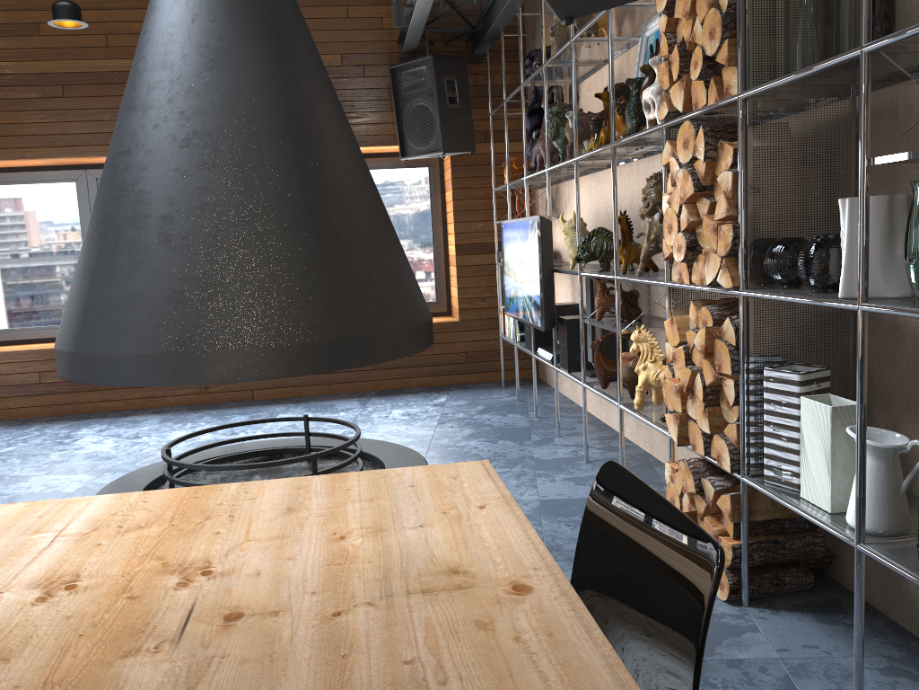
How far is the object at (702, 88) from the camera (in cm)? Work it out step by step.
Opposite edges: (669, 96), (738, 83)
Real size ≈ 24.0 cm
Size in the image = √((738 − 669)² + (96 − 83)²) = 70 px
Focal length ≈ 800 px
Distance from the camera = focal length × real size ÷ size in the image = 800 × 24.0 ÷ 70 = 274.3 cm
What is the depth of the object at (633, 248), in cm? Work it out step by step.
Opposite edges: (626, 211), (640, 275)
Real size ≈ 29.9 cm
Size in the image = √((640 − 626)² + (275 − 211)²) = 66 px
Distance from the camera = focal length × real size ÷ size in the image = 800 × 29.9 ÷ 66 = 362.4 cm
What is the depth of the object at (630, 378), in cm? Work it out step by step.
Opposite edges: (629, 352), (631, 398)
Real size ≈ 21.5 cm
Size in the image = √((631 − 629)² + (398 − 352)²) = 46 px
Distance from the camera = focal length × real size ÷ size in the image = 800 × 21.5 ÷ 46 = 373.9 cm
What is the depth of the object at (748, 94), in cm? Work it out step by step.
Opposite edges: (693, 109), (791, 82)
Real size ≈ 33.1 cm
Size in the image = √((791 − 693)² + (109 − 82)²) = 102 px
Distance from the camera = focal length × real size ÷ size in the image = 800 × 33.1 ÷ 102 = 259.6 cm
